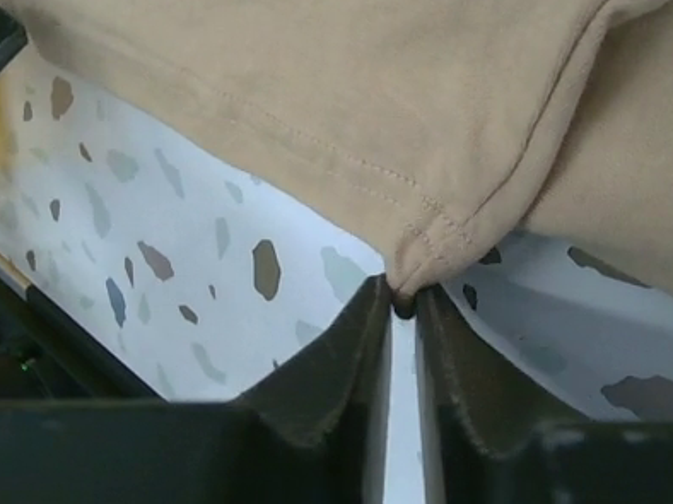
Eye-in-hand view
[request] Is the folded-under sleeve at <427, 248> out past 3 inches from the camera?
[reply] Yes.
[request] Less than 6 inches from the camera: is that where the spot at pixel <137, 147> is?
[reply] No.
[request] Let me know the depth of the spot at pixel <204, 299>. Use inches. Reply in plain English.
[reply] The range from the camera to the spot at pixel <204, 299> is 9.2 inches.
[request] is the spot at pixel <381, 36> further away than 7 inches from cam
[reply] No.
